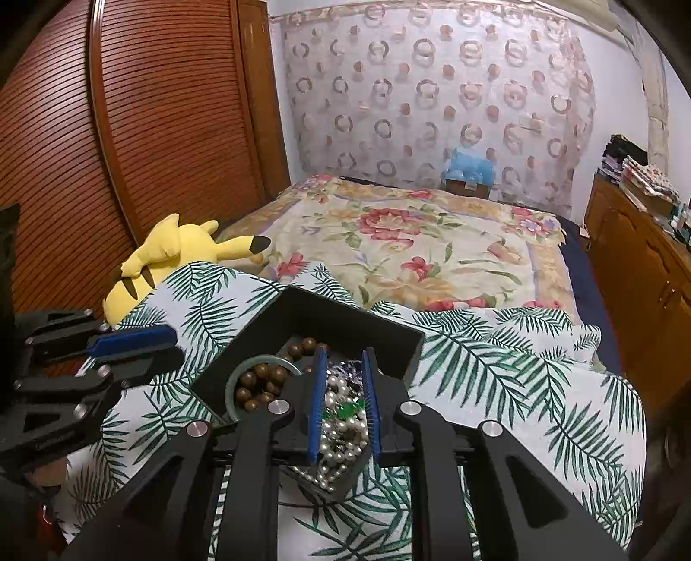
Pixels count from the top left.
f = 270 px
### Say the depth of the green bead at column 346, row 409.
About 16.9 centimeters.

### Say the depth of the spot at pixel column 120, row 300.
About 49.3 centimeters.

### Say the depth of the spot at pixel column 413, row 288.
About 69.6 centimeters.

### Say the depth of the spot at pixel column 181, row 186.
About 84.3 centimeters.

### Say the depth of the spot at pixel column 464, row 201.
About 111.0 centimeters.

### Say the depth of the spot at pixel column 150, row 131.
About 62.3 centimeters.

